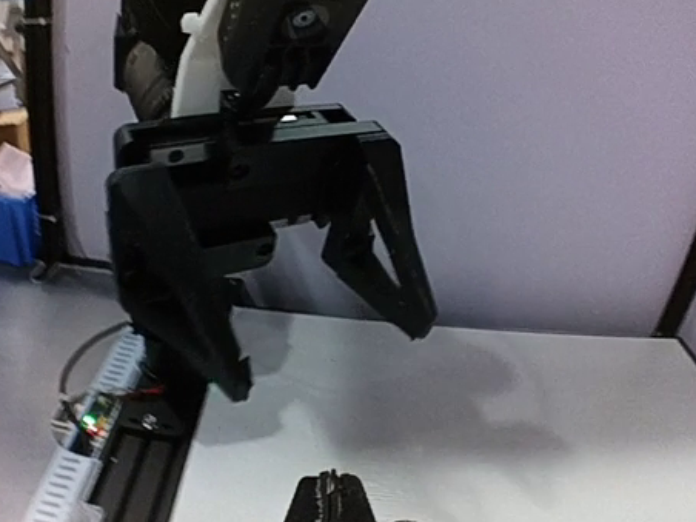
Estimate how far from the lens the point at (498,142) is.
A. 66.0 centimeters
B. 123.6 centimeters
A

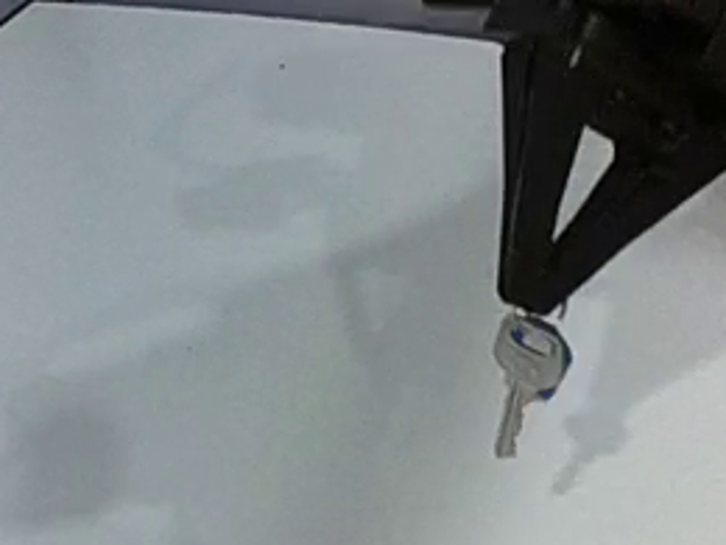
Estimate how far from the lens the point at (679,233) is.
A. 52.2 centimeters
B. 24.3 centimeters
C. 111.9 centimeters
A

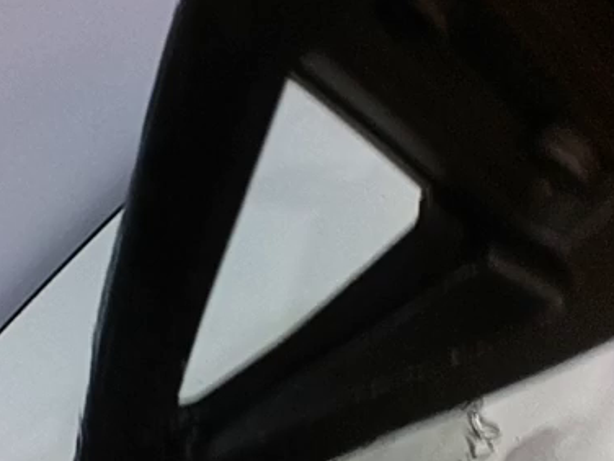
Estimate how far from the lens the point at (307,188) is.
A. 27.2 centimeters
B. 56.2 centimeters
B

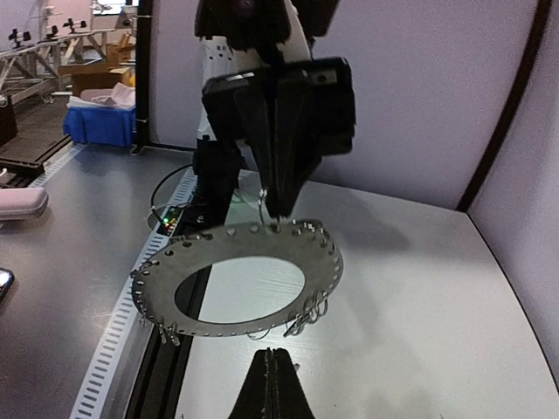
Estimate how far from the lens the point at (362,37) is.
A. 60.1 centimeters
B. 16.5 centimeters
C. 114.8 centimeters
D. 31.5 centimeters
A

